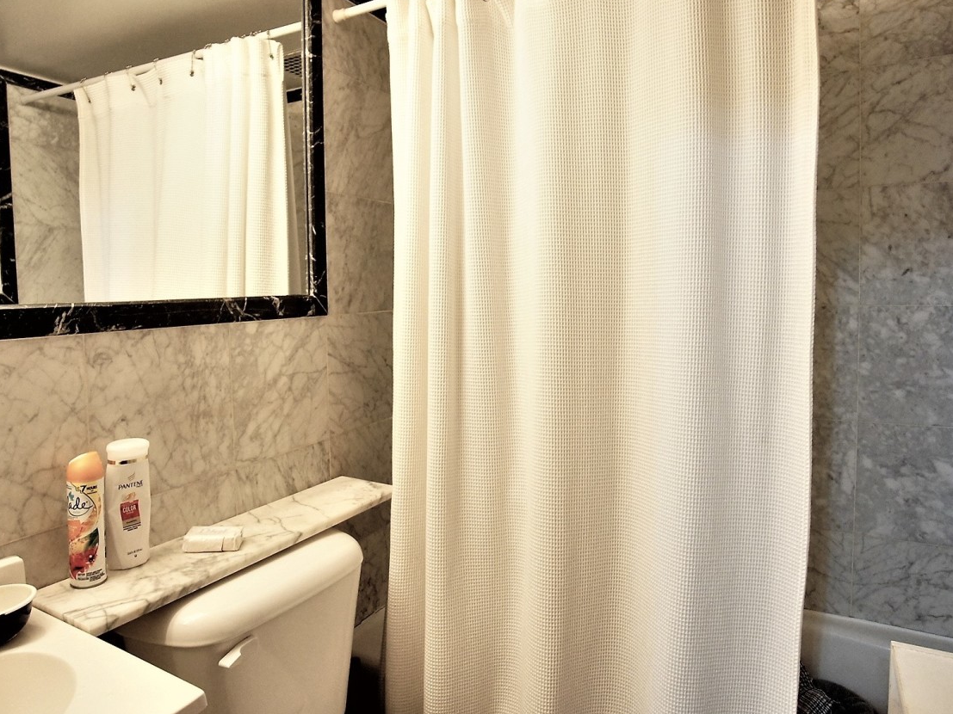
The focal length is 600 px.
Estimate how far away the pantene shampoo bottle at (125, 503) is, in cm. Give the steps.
Endpoints: (127, 438), (127, 569)
Real size ~ 23.0 cm
Apparent size = 569 - 438 = 131 px
Depth = focal length * real size / apparent size = 600 * 23.0 / 131 = 105.3 cm
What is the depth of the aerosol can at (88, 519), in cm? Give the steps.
Endpoints: (85, 453), (88, 588)
Real size ~ 22.5 cm
Apparent size = sqrt((88 - 85)**2 + (588 - 453)**2) = 135 px
Depth = focal length * real size / apparent size = 600 * 22.5 / 135 = 100.0 cm
